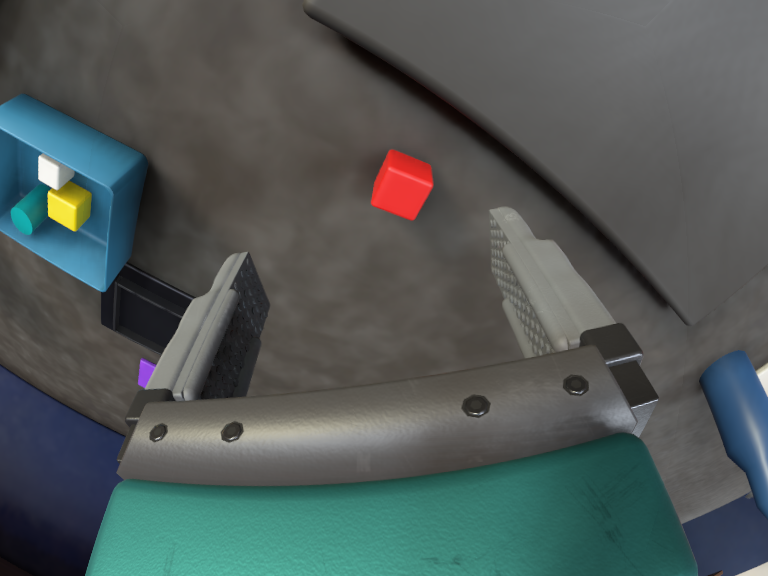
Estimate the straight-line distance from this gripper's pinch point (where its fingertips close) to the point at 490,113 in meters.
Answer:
0.134

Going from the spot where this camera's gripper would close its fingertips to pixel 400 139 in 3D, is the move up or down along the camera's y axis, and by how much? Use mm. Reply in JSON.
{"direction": "up", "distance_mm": 99}

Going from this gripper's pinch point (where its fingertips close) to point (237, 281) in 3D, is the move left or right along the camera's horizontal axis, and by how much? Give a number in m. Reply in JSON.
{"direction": "left", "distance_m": 0.048}

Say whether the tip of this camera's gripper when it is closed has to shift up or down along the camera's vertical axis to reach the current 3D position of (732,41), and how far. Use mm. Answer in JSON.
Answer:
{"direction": "up", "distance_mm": 155}

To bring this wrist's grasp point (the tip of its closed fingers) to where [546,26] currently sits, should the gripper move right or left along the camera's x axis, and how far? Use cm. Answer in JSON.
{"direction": "right", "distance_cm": 9.8}

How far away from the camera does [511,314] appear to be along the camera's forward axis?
0.125 meters

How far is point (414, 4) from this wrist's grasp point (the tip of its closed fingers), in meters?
0.148

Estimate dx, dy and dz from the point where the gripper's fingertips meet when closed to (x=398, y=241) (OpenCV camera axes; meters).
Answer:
(0.018, -0.029, 0.185)

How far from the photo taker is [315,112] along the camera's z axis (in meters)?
0.260

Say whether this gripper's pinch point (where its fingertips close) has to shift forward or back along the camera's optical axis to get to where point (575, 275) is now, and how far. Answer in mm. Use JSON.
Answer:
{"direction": "back", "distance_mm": 54}

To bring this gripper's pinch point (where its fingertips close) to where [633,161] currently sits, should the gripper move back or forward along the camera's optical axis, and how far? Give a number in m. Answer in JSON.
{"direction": "forward", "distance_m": 0.071}

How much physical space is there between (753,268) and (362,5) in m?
0.432

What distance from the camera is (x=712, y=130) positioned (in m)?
0.194

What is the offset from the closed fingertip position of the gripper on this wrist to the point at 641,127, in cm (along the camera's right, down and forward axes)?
(17.9, -9.7, 5.3)

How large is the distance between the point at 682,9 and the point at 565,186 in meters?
0.155

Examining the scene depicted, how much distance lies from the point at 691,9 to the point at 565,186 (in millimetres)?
160

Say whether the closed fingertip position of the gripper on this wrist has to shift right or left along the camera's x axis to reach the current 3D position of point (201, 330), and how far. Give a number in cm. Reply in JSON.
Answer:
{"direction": "left", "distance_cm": 5.1}

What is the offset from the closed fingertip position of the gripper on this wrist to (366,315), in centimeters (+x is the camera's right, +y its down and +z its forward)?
(-1.4, 4.0, 25.3)

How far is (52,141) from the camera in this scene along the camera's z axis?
0.222 metres

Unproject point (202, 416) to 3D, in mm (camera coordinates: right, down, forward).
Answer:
(-35, 25, 67)
